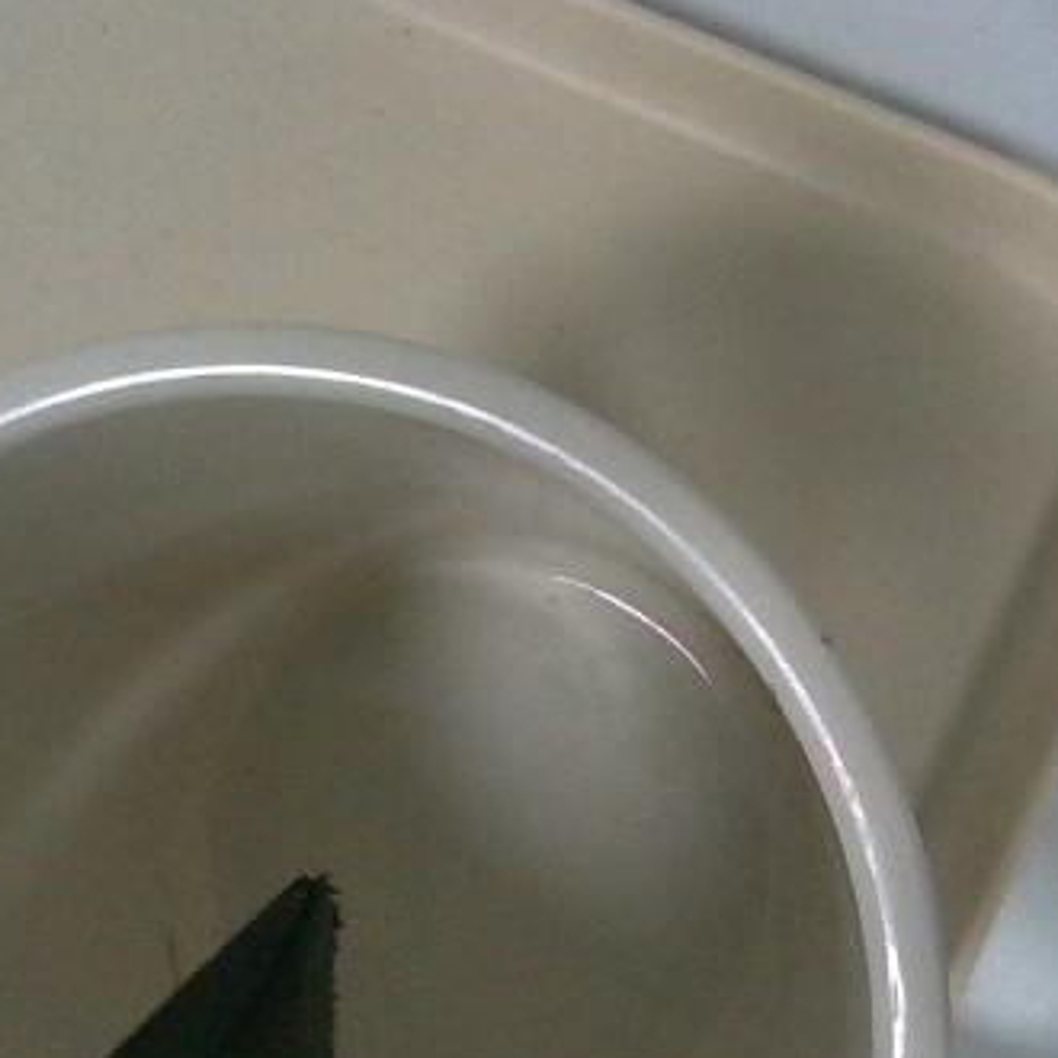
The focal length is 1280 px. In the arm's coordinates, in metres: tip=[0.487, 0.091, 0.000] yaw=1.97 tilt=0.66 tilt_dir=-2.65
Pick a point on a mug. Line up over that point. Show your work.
Mug: pixel (261, 751)
Spot straight below the gripper: (735, 842)
Error right in the image ≈ -0.063 m
Error up in the image ≈ 0.010 m
Image right, in the arm's axes = (cos(yaw), sin(yaw)) = (cos(1.97), sin(1.97)) = (-0.389, 0.921)
Image up, in the arm's axes = (-sin(yaw), cos(yaw)) = (-0.921, -0.389)
Move = error right × image right + error up × image up = -0.063 × (-0.389, 0.921) + 0.010 × (-0.921, -0.389) = (0.015, -0.062) m
Target = tip + move = (0.487, 0.091) + (0.015, -0.062) = (0.502, 0.029) m
Distance to move = √(0.015² + (-0.062)²) = 0.064 m
Lined up before the move (within 0.02 m)? 0.064 ≥ 0.02, so no
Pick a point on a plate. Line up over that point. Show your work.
Plate: pixel (581, 136)
Spot straight below the gripper: (735, 842)
Error right in the image ≈ -0.023 m
Error up in the image ≈ 0.098 m
Image right, in the arm's axes = (cos(yaw), sin(yaw)) = (cos(1.97), sin(1.97)) = (-0.389, 0.921)
Image up, in the arm's axes = (-sin(yaw), cos(yaw)) = (-0.921, -0.389)
Move = error right × image right + error up × image up = -0.023 × (-0.389, 0.921) + 0.098 × (-0.921, -0.389) = (-0.081, -0.059) m
Target = tip + move = (0.487, 0.091) + (-0.081, -0.059) = (0.406, 0.032) m
Distance to move = √((-0.081)² + (-0.059)²) = 0.100 m
Lined up before the move (within 0.02 m)? 0.100 ≥ 0.02, so no
